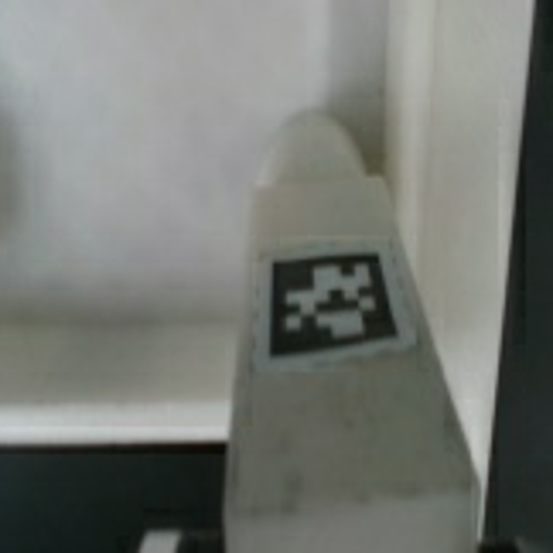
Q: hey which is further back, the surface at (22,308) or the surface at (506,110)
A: surface at (22,308)
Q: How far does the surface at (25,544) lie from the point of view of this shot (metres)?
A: 0.184
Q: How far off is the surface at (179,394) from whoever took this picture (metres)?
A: 0.149
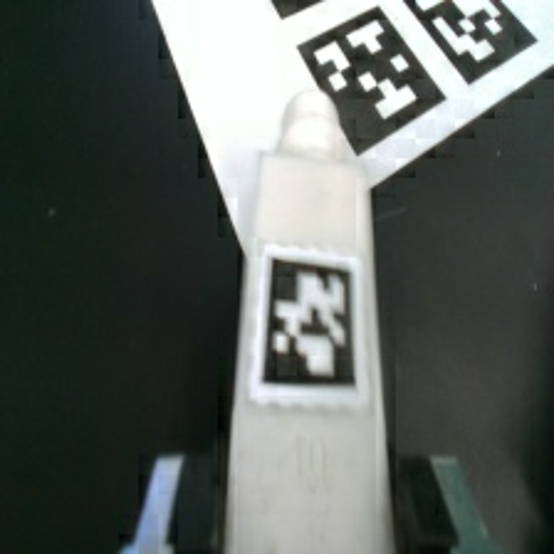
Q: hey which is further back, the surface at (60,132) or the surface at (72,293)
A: surface at (60,132)
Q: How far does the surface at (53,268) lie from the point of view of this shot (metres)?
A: 0.127
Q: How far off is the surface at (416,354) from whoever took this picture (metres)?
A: 0.120
